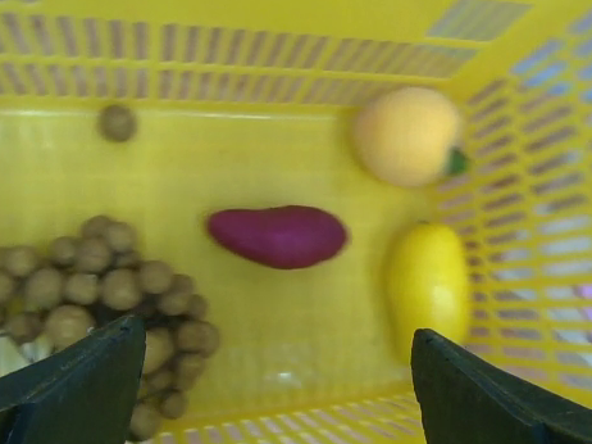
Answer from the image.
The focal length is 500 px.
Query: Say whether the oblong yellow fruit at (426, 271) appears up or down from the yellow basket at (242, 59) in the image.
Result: down
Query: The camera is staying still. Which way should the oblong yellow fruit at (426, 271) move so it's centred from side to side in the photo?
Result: left
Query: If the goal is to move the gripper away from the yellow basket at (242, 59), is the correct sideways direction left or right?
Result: right
